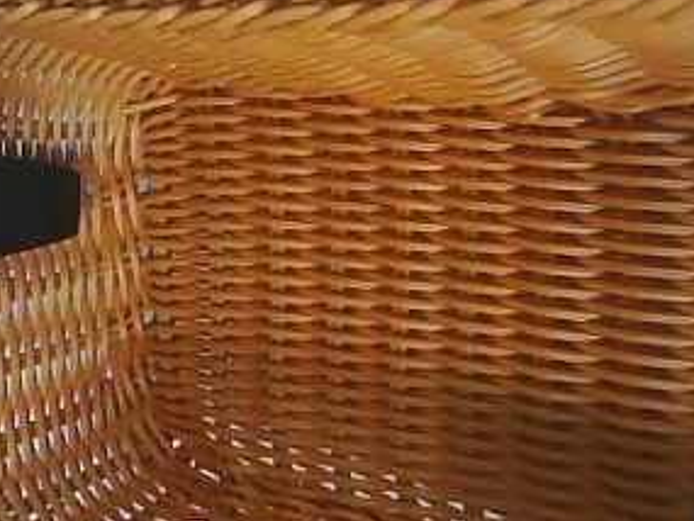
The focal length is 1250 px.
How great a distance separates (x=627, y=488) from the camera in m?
0.30

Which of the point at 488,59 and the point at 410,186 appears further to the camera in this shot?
the point at 410,186

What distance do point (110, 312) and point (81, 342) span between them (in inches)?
0.50

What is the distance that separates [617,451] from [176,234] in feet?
0.48

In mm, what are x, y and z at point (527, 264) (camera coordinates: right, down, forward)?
(44, 1, 308)

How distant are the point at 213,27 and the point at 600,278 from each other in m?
0.11

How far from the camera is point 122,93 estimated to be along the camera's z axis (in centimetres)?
35.8

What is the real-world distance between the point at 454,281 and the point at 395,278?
17mm

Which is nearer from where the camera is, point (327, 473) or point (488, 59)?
point (488, 59)

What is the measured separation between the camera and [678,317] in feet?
0.95

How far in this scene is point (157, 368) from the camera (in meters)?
0.39

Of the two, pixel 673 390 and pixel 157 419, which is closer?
pixel 673 390

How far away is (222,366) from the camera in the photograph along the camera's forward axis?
37.0 centimetres

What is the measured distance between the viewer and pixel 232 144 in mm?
356

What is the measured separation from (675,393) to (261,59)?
12.2 centimetres

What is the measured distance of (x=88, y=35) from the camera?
0.28 meters

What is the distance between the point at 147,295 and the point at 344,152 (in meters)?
0.09

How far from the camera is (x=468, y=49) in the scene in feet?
0.79

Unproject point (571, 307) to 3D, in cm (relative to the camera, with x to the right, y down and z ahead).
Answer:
(5.4, 1.1, 30.4)

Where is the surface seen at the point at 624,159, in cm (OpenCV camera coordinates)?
(6.3, -2.3, 28.8)

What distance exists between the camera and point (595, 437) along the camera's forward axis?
306mm
